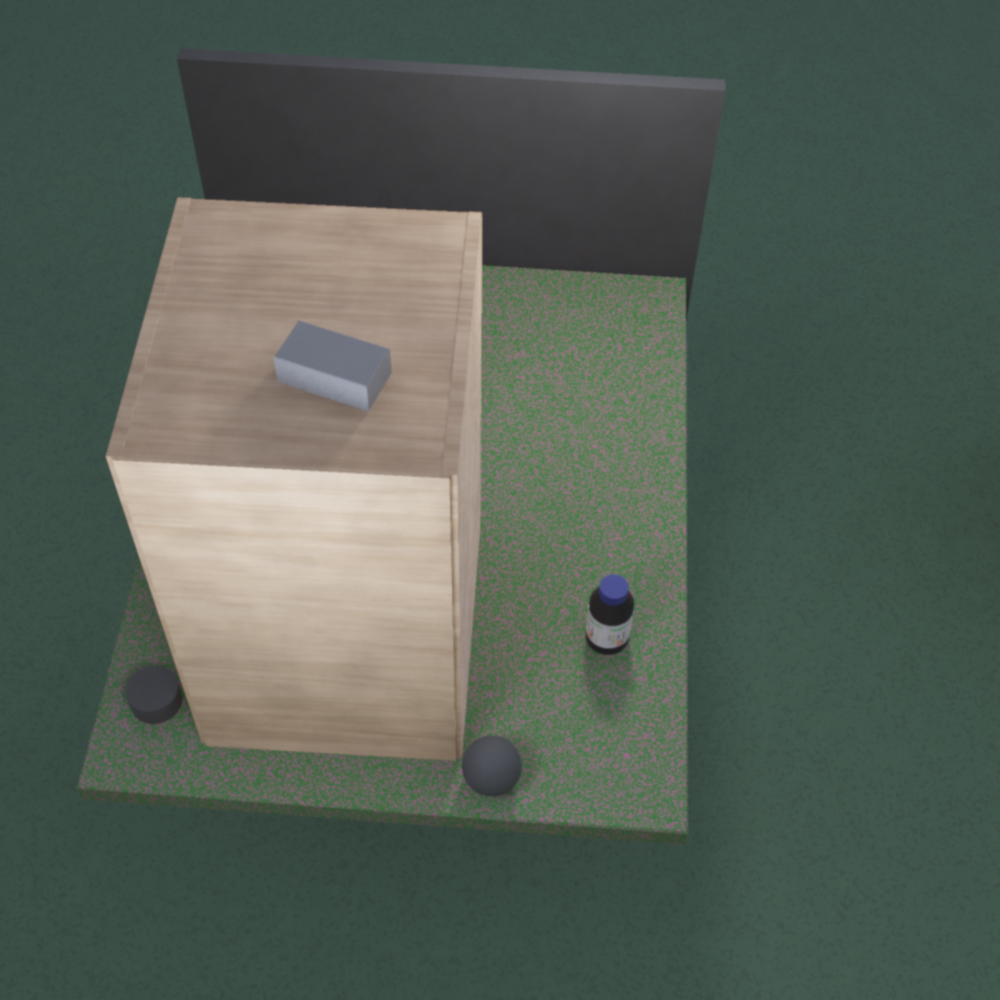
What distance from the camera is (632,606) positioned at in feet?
4.969

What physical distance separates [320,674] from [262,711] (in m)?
0.104

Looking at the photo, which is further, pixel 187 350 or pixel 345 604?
pixel 345 604

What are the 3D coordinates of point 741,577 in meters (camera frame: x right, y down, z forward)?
(0.451, 0.145, 2.693)

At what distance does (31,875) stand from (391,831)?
1.914 ft

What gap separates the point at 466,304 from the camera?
1.206 metres

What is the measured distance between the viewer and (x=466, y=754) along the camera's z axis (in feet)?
4.721

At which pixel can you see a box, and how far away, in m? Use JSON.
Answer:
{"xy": [333, 365], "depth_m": 1.125}

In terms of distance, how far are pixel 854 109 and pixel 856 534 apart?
1.272 meters

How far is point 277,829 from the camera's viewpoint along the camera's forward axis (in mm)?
2385

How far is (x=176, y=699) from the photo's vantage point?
150.0cm

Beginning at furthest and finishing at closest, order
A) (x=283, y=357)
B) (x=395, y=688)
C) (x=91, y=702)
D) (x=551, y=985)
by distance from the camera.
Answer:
(x=91, y=702)
(x=551, y=985)
(x=395, y=688)
(x=283, y=357)

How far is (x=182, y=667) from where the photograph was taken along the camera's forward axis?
1360 mm

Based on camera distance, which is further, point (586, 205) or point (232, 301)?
point (586, 205)

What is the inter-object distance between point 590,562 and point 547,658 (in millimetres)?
135

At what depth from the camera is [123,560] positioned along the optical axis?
106.13 inches

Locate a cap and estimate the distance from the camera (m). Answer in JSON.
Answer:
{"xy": [154, 694], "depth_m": 1.494}

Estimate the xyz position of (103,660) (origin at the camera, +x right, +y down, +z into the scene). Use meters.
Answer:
(-0.706, 0.286, 2.569)

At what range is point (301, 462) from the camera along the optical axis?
1106 millimetres
